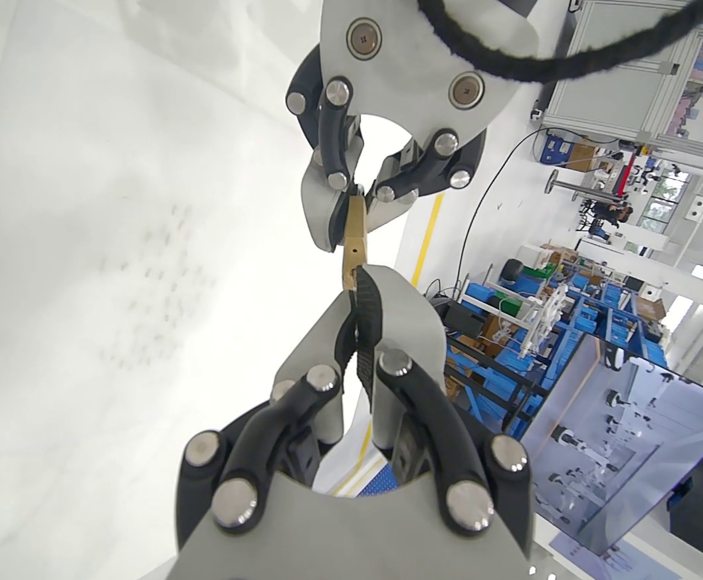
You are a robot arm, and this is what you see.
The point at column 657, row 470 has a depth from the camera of 67.5 inches.
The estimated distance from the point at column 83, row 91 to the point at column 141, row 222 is 3.4 inches.
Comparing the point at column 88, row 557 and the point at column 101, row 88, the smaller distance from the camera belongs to the point at column 101, row 88.
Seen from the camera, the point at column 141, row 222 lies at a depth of 8.7 inches.
